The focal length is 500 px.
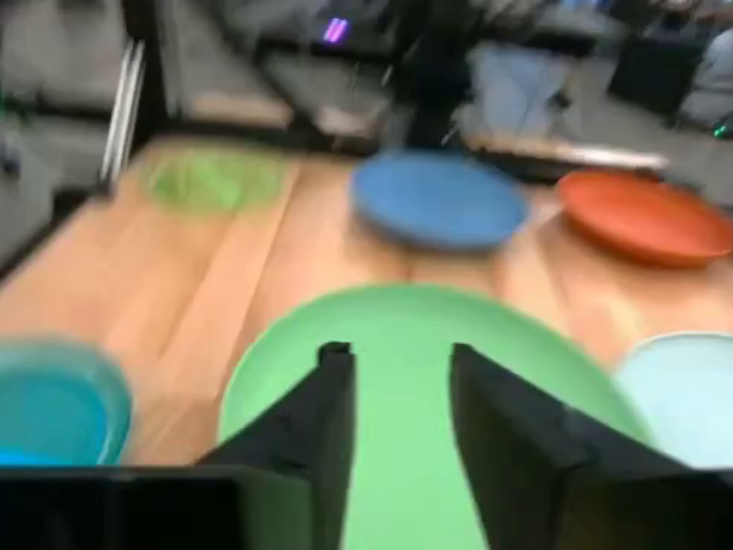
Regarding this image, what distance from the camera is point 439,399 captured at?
34.5cm

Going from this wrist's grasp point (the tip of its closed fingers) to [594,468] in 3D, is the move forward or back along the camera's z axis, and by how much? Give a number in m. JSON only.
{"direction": "back", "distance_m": 0.051}

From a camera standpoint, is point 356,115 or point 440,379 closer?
point 440,379

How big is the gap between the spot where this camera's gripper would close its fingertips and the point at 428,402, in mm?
244

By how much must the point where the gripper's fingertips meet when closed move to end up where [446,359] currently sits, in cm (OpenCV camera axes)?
(5.1, 4.5, 26.7)

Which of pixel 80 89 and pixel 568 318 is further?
pixel 80 89

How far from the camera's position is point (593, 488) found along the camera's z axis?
2.15 inches

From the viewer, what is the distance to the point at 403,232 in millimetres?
494

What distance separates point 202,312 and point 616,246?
0.430 meters

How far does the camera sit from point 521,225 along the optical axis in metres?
0.513

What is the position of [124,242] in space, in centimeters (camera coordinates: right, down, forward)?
(-22.0, -3.0, 44.6)

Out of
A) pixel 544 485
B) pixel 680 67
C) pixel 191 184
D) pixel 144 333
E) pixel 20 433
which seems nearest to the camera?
pixel 544 485

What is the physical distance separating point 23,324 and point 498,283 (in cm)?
39.0

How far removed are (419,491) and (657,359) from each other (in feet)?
0.758

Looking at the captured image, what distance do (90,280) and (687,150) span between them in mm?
3977

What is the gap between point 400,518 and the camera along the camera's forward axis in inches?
10.70

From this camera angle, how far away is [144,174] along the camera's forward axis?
1.810ft

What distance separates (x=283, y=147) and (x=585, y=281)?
0.408 meters

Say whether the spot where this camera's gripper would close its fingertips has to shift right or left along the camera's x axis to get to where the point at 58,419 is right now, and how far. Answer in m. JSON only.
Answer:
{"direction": "left", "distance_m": 0.195}

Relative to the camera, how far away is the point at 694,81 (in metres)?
3.695

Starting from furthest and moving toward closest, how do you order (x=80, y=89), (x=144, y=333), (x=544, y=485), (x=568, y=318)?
(x=80, y=89)
(x=568, y=318)
(x=144, y=333)
(x=544, y=485)

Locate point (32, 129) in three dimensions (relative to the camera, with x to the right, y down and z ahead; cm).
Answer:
(-39.2, -17.1, 57.4)

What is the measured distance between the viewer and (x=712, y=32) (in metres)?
3.937

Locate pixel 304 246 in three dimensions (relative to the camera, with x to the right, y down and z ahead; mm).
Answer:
(-60, -27, 476)

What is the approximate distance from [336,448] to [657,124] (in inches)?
176.54

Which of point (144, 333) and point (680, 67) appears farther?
point (680, 67)

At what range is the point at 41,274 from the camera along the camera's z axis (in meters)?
0.398
